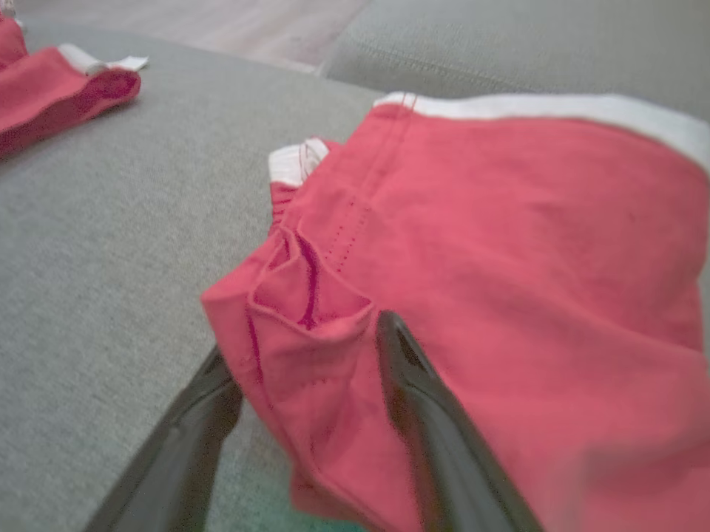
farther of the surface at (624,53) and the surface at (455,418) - the surface at (624,53)
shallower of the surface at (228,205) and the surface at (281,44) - the surface at (228,205)
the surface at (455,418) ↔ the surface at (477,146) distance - 10.8 cm
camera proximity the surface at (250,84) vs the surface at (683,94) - the surface at (250,84)
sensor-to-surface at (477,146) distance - 14.7 cm
